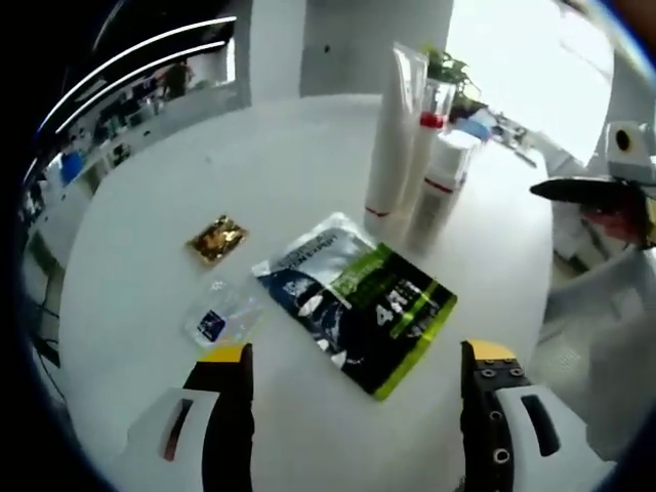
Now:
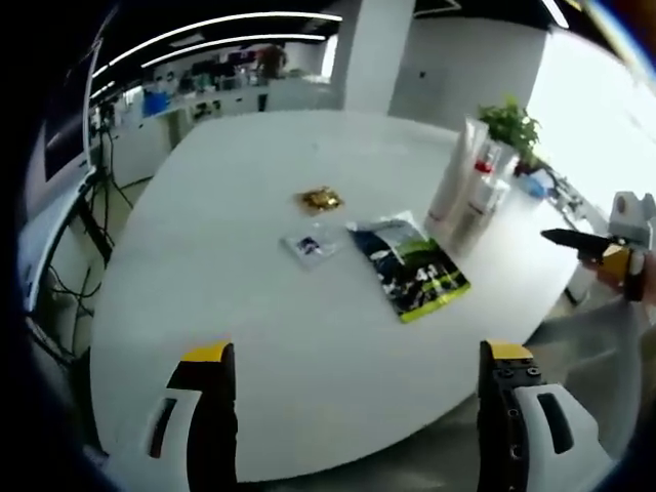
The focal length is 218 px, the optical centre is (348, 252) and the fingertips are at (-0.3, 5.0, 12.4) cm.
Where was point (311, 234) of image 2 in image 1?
[212, 304]
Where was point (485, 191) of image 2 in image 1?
[448, 155]
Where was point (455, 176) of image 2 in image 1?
[394, 140]
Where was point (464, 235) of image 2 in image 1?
[430, 226]
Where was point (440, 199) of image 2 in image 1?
[379, 180]
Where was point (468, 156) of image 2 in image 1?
[408, 108]
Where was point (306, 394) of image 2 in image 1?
out of view
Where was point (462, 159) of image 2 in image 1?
[400, 113]
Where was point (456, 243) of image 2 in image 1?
[418, 239]
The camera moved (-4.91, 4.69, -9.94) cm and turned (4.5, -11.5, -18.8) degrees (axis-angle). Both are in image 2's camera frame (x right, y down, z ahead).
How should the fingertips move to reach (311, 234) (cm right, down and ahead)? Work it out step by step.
Match in image 1: (212, 304)
Lens distortion: too large to triangulate
Depth ~ 28.4 cm
Right of the camera ~ -5.0 cm
Down from the camera ~ -2.3 cm
From the fingertips = (right, down, depth) - fingertips = (-5.0, -2.3, 28.4) - (-0.3, 5.0, 12.4) = (-4.7, -7.3, 16.0) cm
Is that point where the fingertips would close? no
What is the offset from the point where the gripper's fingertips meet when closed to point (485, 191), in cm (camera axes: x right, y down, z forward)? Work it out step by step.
Match in image 1: (448, 155)
Lens distortion: too large to triangulate
Depth ~ 22.7 cm
Right of the camera ~ 17.1 cm
Down from the camera ~ -7.7 cm
From the fingertips = (right, down, depth) - fingertips = (17.1, -7.7, 22.7) - (-0.3, 5.0, 12.4) = (17.4, -12.7, 10.3) cm
Is that point where the fingertips would close? no
